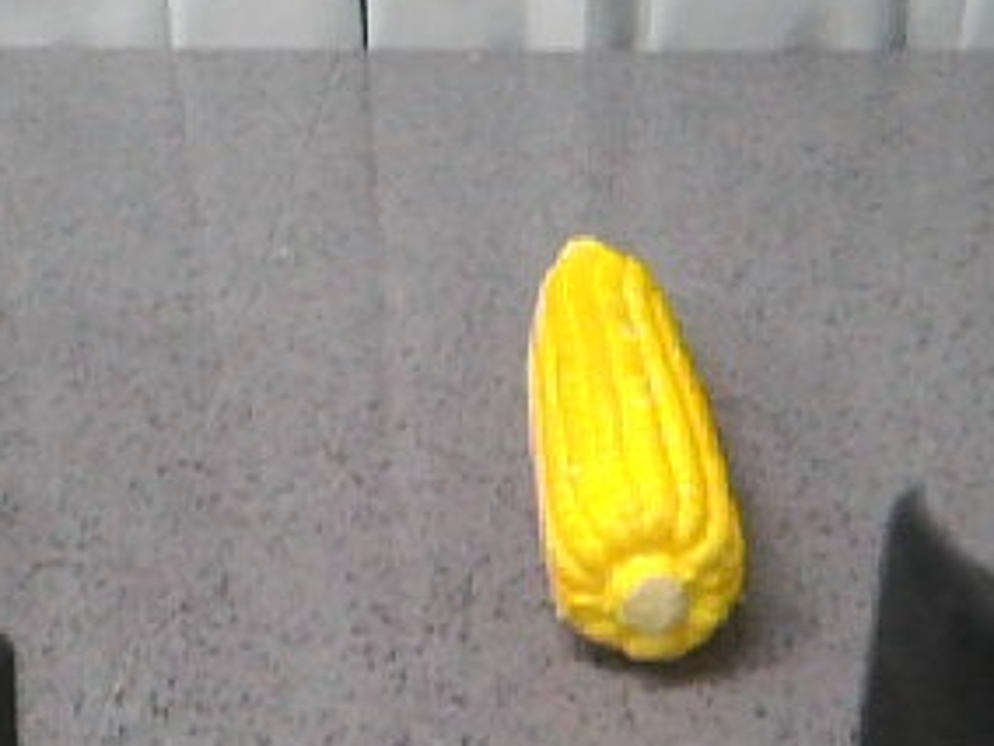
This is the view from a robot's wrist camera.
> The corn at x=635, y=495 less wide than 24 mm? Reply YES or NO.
NO.
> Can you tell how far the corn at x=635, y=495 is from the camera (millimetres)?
406 mm.
